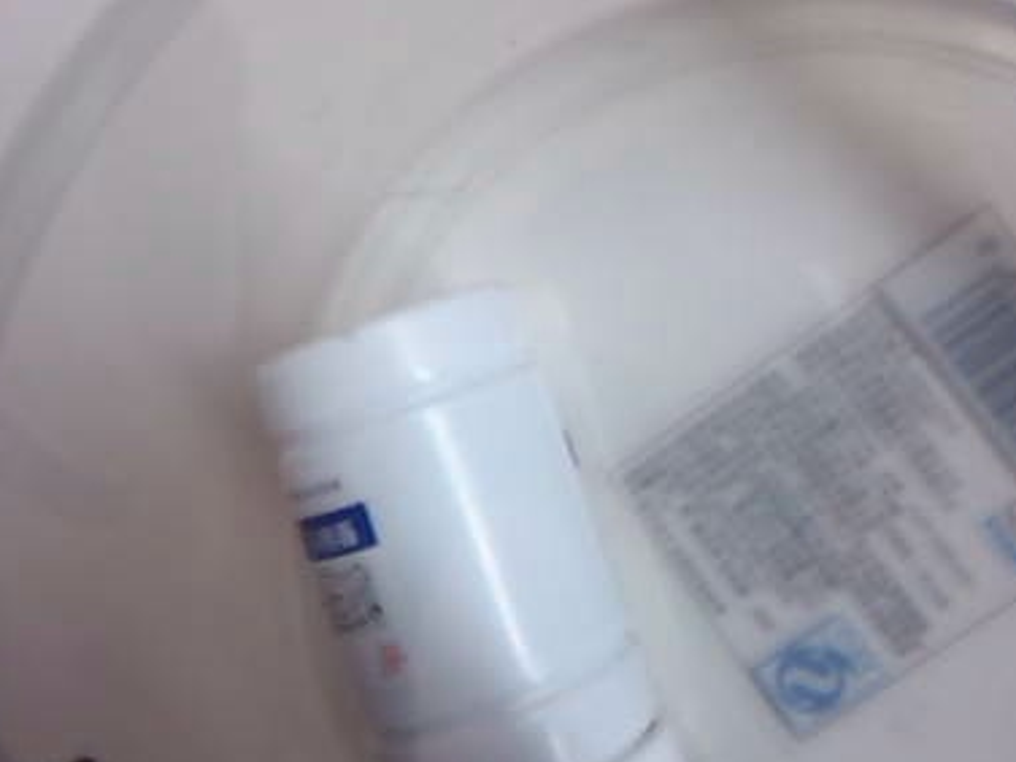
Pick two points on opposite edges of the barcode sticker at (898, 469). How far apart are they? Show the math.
Real span ≈ 4.0 cm
Edge pixels: (807, 339), (997, 609)
Span in the image = √((997 - 807)² + (609 - 339)²) = 330 px
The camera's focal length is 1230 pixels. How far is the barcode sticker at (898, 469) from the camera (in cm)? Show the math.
Depth = focal length · real span / span in the image = 1230 · 4.0 / 330 = 14.9 cm
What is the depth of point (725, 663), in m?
0.159
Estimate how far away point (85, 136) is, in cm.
17.4
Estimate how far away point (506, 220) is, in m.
0.163
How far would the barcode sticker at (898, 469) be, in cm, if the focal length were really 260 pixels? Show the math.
Depth = focal length · real span / span in the image = 260 · 4.0 / 330 = 3.2 cm
